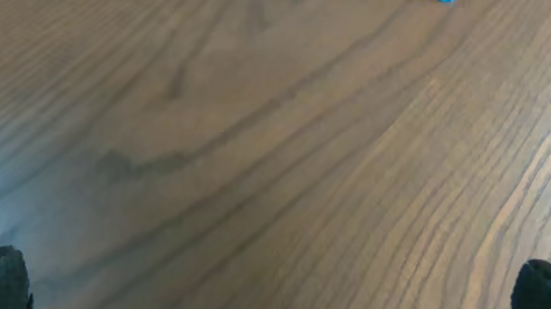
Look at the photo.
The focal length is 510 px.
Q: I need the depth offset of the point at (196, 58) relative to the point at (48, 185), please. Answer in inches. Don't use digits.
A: two inches
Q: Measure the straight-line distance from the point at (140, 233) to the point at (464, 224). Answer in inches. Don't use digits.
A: six inches
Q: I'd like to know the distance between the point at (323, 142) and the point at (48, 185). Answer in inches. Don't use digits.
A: five inches
